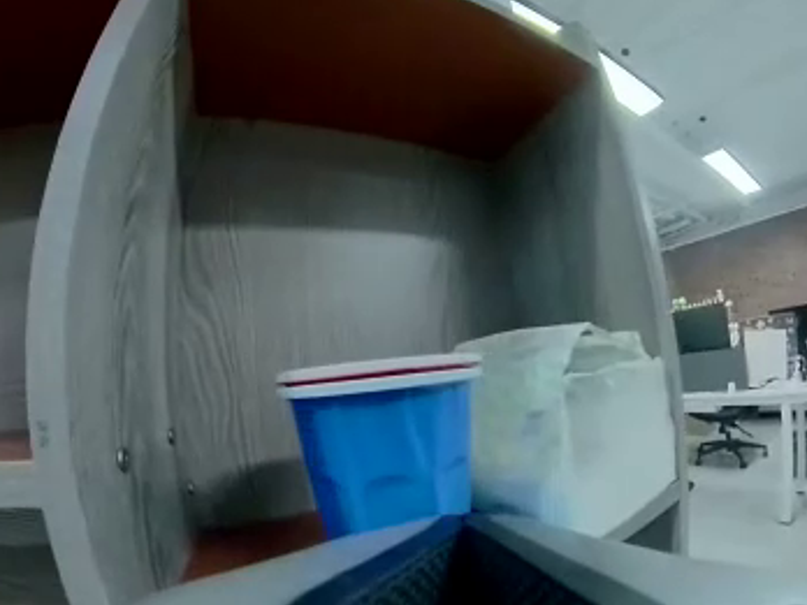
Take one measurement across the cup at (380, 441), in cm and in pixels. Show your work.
Physical size ≈ 6.0 cm
Opposite edges: (303, 456), (472, 424)
Size in pixels = √((472 - 303)² + (456 - 424)²) = 172 px
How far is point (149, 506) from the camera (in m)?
0.10
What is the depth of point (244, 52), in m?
0.15
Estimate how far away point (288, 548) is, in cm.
15.4
